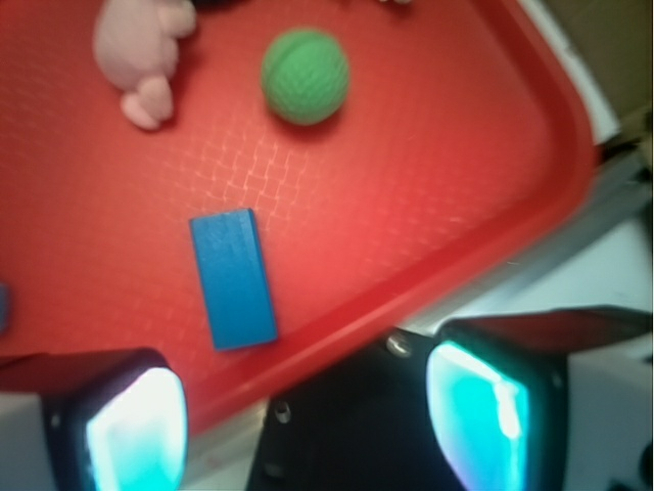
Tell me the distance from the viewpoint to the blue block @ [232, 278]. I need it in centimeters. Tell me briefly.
Looking through the camera, the blue block @ [232, 278] is about 15.8 cm away.
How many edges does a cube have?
Twelve edges
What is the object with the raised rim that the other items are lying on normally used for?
It is a tray, normally used for holding or carrying things.
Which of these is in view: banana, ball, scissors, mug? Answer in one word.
Ball
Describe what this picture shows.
A close view from above shows a red tray holding a green ball, a blue block and a pink toy, with two gripper fingers at the bottom edge.
